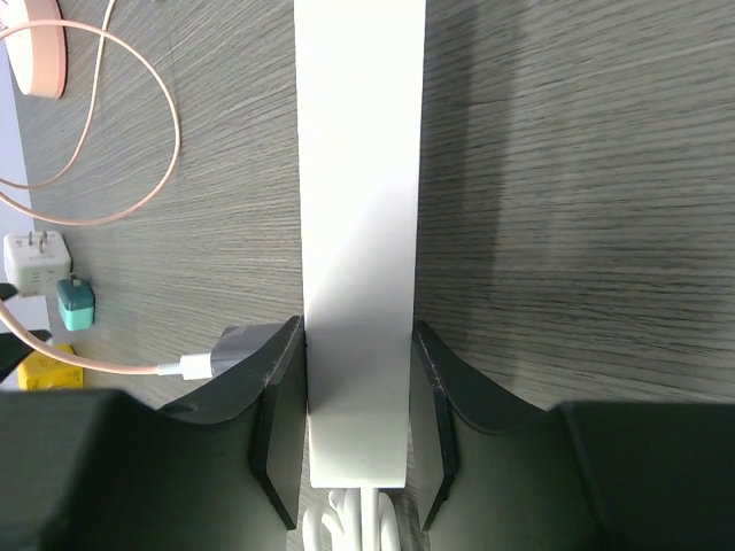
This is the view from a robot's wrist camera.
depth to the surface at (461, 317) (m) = 0.159
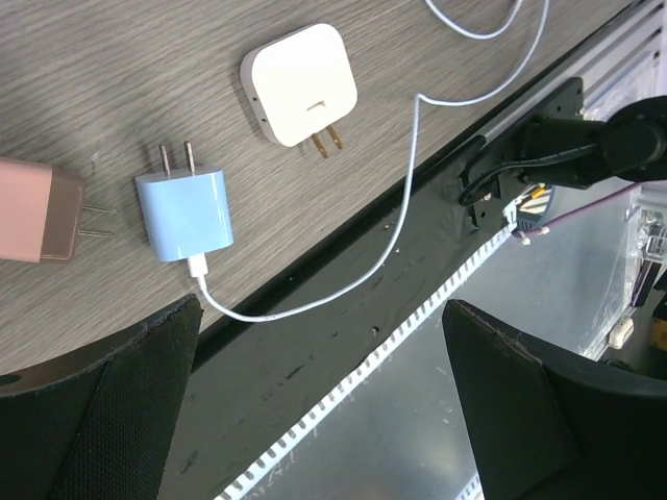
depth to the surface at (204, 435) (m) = 0.283
